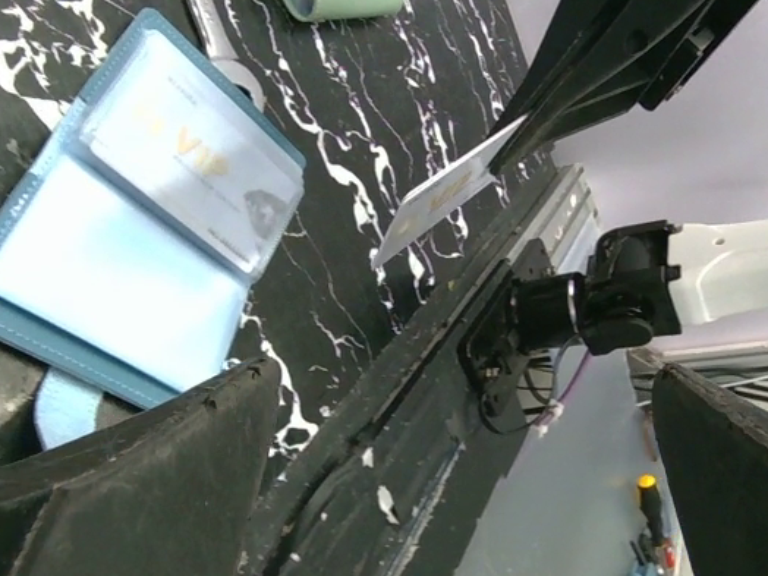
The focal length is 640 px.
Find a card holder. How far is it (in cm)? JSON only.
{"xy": [93, 280], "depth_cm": 23.6}
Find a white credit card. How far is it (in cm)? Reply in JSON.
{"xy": [463, 178], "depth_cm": 26.0}
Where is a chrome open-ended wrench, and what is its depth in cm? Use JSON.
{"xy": [217, 50], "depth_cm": 31.4}
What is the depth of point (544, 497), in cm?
56.1
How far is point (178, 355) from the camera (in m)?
0.261
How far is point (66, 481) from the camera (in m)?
0.076
